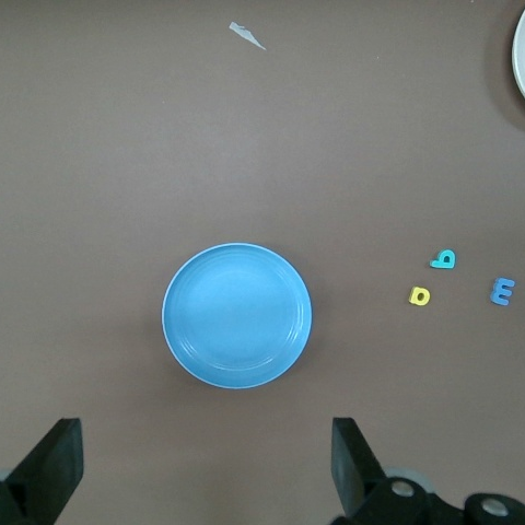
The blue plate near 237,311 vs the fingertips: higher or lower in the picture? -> The blue plate near 237,311 is higher in the picture.
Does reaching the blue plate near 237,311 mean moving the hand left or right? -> I'm going with right.
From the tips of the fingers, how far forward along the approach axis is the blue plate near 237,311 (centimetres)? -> 41.2 centimetres ahead.
